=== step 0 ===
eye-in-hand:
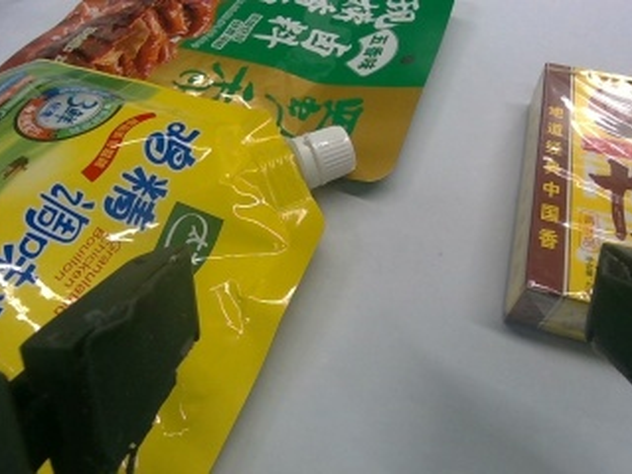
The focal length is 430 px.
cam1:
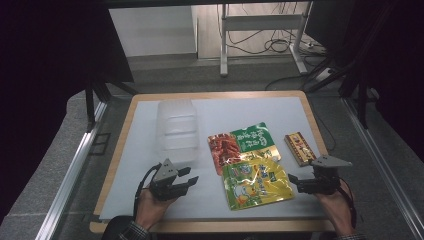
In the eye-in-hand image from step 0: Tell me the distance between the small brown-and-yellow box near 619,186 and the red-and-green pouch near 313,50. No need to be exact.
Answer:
16 cm
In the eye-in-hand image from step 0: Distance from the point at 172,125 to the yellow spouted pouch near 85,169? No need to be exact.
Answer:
4 cm
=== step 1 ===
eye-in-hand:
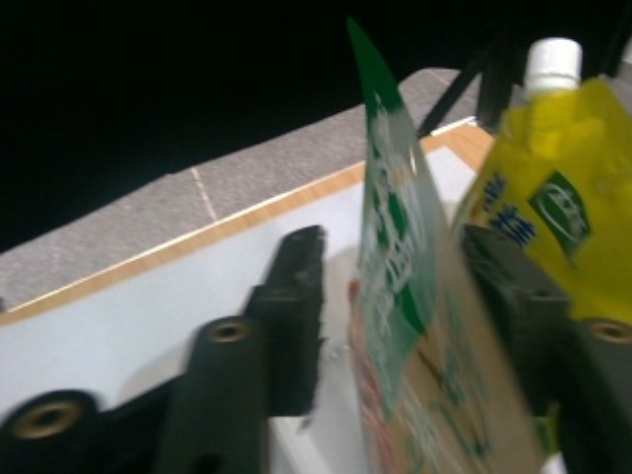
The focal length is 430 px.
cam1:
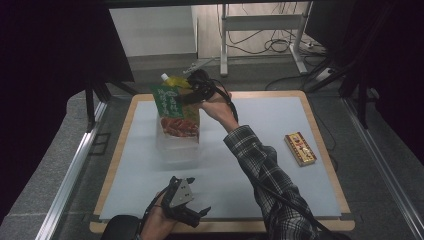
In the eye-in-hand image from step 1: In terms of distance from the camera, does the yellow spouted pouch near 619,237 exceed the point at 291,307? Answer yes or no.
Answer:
Yes
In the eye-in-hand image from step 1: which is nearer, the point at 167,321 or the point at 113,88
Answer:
The point at 167,321
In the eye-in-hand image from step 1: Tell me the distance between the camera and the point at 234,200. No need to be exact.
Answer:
137 cm
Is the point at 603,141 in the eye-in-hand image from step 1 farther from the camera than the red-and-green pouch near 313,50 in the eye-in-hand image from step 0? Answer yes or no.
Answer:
No
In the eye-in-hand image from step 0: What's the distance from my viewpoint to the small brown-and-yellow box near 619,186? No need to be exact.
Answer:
14 cm
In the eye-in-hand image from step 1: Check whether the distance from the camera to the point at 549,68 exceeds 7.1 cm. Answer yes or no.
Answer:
Yes
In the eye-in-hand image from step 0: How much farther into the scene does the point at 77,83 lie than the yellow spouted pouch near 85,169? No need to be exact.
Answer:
4 cm
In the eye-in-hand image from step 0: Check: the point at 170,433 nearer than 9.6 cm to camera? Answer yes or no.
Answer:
No
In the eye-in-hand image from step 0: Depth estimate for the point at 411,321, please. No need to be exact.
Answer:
15 cm
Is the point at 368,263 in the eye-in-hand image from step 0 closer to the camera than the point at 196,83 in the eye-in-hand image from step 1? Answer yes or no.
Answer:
Yes
